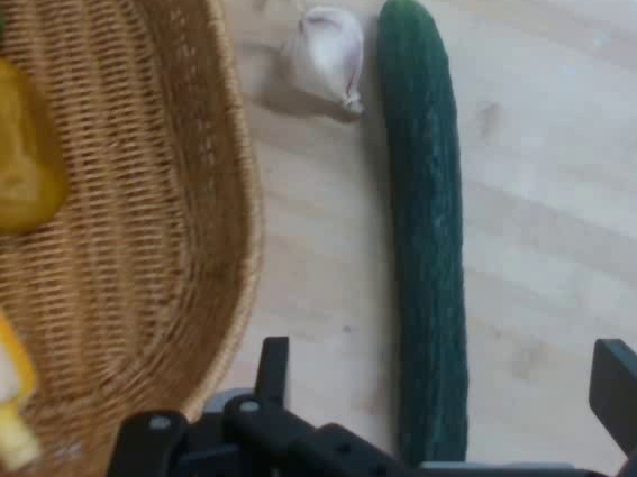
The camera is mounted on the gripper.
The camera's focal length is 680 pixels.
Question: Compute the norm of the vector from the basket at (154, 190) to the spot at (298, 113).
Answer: Approximately 0.09 m

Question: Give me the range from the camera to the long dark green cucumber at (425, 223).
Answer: Approximately 0.35 m

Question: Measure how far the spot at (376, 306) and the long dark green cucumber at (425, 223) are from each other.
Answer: Approximately 0.06 m

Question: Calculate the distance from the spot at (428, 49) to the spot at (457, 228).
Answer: Approximately 0.10 m

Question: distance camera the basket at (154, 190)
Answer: Approximately 0.38 m

